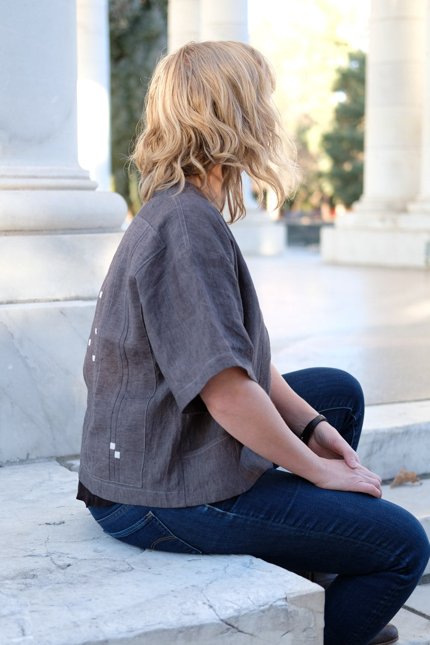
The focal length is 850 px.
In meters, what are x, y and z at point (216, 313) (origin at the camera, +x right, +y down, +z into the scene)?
(0.00, -0.02, 2.34)

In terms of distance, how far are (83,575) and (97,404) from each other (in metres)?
0.51

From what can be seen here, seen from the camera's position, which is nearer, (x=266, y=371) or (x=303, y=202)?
(x=266, y=371)

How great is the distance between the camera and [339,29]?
53.9 meters

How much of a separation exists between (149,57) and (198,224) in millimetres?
33634

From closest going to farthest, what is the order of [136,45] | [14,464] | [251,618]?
1. [251,618]
2. [14,464]
3. [136,45]

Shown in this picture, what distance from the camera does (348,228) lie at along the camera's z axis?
54.4ft

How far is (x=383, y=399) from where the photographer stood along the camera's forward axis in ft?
16.4

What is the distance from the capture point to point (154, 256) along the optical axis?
2397 millimetres

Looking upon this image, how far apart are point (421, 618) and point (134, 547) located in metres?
1.34

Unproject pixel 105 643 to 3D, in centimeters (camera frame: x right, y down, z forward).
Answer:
(-28, 82, 217)

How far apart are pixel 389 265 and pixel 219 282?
13.7m

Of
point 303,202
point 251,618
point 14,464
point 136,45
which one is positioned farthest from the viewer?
point 303,202

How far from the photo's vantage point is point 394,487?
4233 mm

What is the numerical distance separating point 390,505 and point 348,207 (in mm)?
38101

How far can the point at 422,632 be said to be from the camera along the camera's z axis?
3264 mm

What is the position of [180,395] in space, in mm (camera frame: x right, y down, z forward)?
(-95, 201, 2357)

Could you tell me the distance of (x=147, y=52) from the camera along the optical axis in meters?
34.2

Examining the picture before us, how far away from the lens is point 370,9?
16.5 meters

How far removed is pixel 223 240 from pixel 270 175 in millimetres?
340

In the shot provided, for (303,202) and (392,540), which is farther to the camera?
(303,202)

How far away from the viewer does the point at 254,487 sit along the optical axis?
256 cm

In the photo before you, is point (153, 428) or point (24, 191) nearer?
point (153, 428)
